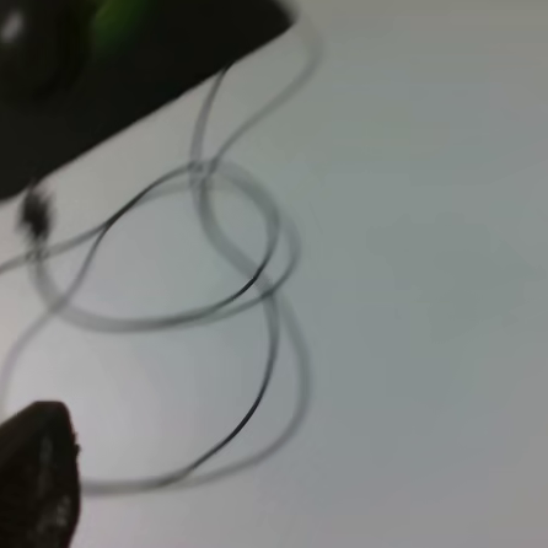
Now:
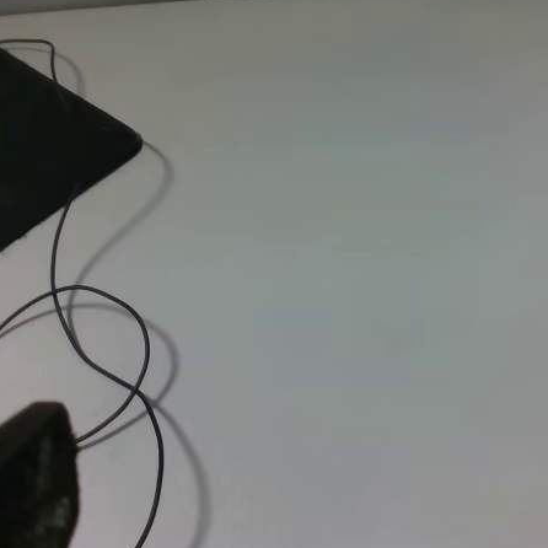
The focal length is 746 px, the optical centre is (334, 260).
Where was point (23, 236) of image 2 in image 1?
[170, 102]
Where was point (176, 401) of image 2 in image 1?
[292, 294]
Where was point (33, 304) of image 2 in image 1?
[175, 175]
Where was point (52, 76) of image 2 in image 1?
out of view
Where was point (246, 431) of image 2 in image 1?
[352, 338]
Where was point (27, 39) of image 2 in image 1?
out of view
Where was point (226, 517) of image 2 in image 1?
[323, 414]
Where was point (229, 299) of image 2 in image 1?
[355, 203]
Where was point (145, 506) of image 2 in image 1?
[252, 387]
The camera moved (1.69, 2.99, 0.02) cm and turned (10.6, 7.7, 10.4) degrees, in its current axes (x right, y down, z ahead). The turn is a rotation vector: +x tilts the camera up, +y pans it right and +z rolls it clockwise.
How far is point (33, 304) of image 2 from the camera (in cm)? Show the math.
Same point in image 1: (175, 175)
Lens distortion: small
With the camera's turn undone = (175, 175) rotated by (-10.6, -7.7, -10.4) degrees = (66, 353)
Parallax in y = 353 - 304 = 49 px
Pixels from centre = 353 - 260 = 93 px
Depth = (focal length * move down - pixels from centre * move ahead) / parallax = (746 * 2.99 - 93 * 0.02) / 49 = (2230.54 - 1.86) / 49 = 2228.68 / 49 = 45.5 cm
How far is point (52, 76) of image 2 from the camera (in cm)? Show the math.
Same point in image 1: out of view, so can't triangulate
Depth ~ 60.8 cm
